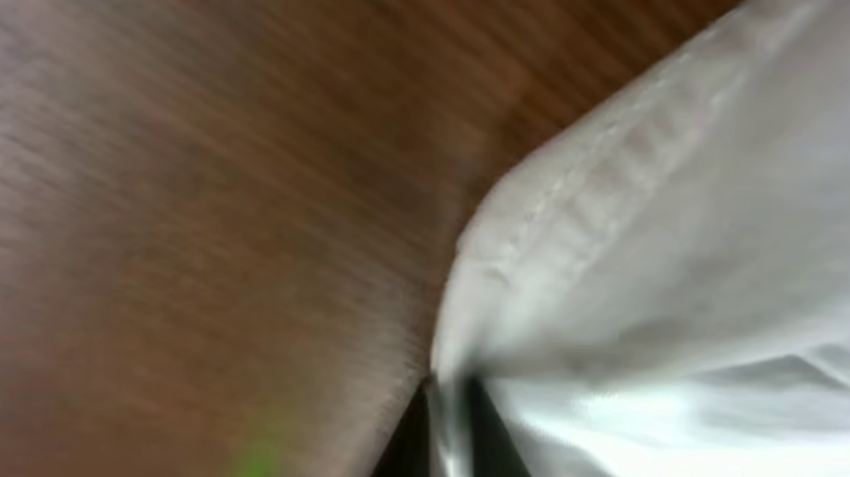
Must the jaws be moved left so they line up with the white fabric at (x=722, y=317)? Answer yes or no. no
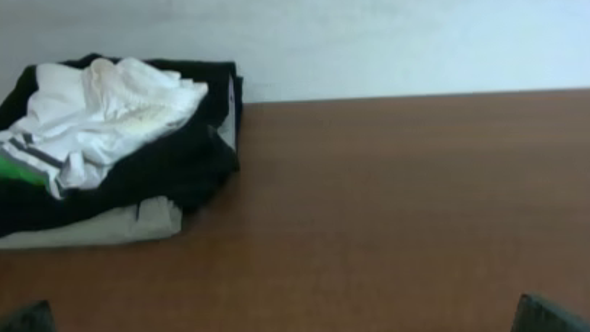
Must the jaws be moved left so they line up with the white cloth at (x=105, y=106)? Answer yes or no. yes
